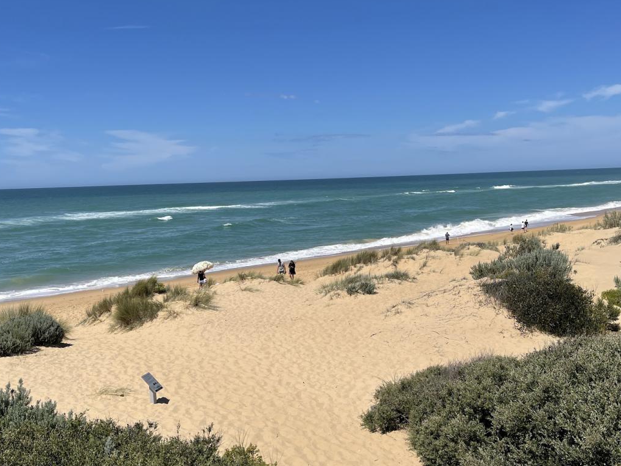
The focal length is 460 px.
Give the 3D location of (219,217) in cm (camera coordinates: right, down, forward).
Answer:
(-929, -155, 4744)

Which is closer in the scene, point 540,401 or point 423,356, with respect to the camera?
point 540,401

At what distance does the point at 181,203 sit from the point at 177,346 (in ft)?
218

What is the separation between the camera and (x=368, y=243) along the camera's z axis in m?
30.5

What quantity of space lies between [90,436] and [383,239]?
28.8 metres

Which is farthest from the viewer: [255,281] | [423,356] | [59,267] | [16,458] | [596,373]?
[59,267]

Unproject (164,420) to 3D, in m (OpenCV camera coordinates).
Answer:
(-1.94, 2.51, 6.20)

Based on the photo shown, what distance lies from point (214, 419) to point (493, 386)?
3748mm

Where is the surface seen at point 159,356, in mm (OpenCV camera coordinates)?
(-3007, 2482, 9312)

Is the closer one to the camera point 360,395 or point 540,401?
point 540,401

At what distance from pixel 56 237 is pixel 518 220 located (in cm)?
3731

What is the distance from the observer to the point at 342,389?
726cm

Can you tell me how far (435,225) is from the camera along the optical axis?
123ft

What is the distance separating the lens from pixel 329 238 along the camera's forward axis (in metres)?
33.0

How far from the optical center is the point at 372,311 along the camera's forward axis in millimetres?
11478

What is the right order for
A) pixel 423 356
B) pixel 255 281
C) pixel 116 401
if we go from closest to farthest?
pixel 116 401 < pixel 423 356 < pixel 255 281

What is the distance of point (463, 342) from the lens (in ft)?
28.0

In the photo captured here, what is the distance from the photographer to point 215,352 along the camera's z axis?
9576 mm

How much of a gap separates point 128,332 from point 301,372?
5.40 m

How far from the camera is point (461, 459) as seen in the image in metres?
4.14

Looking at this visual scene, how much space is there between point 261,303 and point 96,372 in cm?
625

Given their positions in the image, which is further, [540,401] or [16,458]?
[540,401]

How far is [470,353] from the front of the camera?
7.95 m
